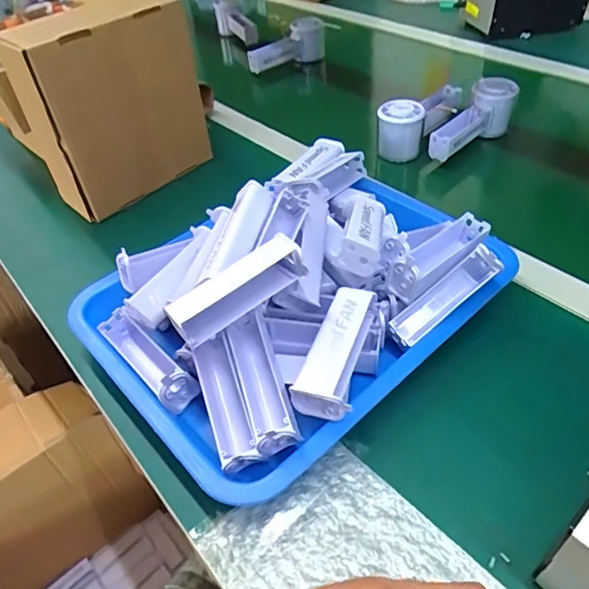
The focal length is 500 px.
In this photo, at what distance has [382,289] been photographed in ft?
1.392

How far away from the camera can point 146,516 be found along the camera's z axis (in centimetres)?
98.8

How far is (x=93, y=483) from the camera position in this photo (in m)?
0.826

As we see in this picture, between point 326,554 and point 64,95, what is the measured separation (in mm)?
539

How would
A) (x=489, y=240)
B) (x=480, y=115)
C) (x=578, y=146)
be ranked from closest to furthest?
(x=489, y=240) < (x=480, y=115) < (x=578, y=146)

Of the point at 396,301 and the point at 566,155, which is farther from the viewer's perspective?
the point at 566,155

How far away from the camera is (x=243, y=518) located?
32.7cm

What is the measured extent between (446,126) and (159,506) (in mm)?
853

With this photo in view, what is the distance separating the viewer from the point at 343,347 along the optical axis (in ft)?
1.137

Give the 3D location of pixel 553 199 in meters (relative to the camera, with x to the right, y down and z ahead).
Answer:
(0.736, -0.268, 1.431)

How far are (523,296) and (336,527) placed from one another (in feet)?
0.774

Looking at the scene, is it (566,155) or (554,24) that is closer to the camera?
(554,24)

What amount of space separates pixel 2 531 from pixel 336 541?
702 mm

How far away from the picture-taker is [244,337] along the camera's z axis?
15.11 inches

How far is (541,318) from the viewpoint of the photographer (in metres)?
0.402

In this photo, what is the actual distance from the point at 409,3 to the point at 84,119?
0.938 metres

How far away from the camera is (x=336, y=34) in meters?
1.007

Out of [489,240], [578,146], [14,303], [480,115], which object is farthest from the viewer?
[578,146]

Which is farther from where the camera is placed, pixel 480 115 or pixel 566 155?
pixel 566 155

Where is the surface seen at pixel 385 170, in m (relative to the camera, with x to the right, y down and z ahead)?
(0.123, -0.167, 0.680)

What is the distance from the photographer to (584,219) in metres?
1.441

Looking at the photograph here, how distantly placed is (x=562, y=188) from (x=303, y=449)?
4.505 ft

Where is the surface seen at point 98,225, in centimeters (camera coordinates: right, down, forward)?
(-23.7, -8.3, 61.0)
